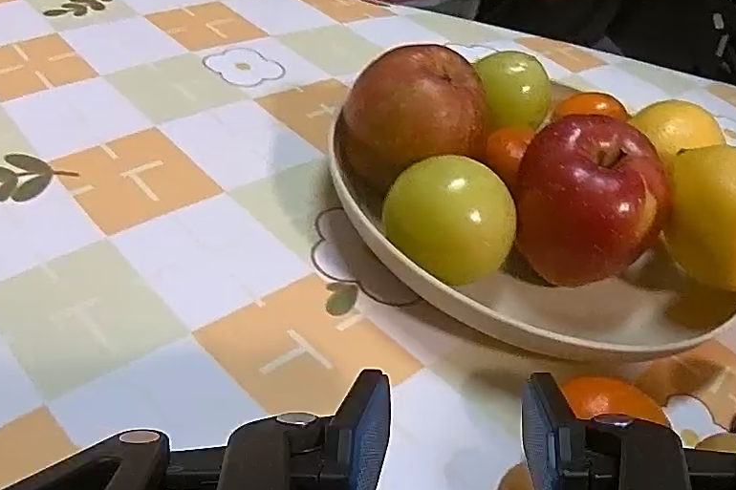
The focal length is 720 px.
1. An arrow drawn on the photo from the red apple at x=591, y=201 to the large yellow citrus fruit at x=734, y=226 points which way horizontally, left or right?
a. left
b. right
b
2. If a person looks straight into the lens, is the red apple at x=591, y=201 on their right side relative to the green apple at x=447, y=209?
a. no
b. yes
a
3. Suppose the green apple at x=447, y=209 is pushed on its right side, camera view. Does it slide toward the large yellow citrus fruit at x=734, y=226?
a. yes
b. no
b
